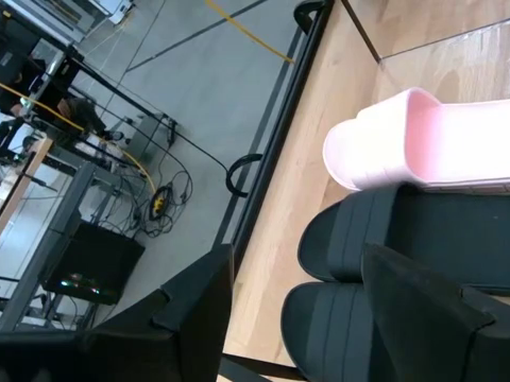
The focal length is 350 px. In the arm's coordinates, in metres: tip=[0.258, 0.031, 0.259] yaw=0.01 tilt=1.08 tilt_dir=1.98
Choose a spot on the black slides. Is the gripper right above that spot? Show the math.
Black slides: pixel (430, 239)
Going straight down, the gripper lands at: (446, 350)
Offset right in the image ~ 0.012 m (measured parallel to the ground, though from here the point appears left of the landing spot)
Offset up in the image ~ 0.086 m
Image right, in the arm's axes = (cos(yaw), sin(yaw)) = (cos(0.01), sin(0.01)) = (1.000, 0.010)
Image up, in the arm's axes = (-sin(yaw), cos(yaw)) = (-0.010, 1.000)
Move = offset right * image right + offset up * image up = 0.012 * (1.000, 0.010) + 0.086 * (-0.010, 1.000) = (0.011, 0.086) m
Goal = tip + move = (0.258, 0.031) + (0.011, 0.086) = (0.269, 0.117) m
Distance to move = sqrt(0.011**2 + 0.086**2) = 0.087 m
Lined up (within 0.02 m)? 0.087 >= 0.02, so no
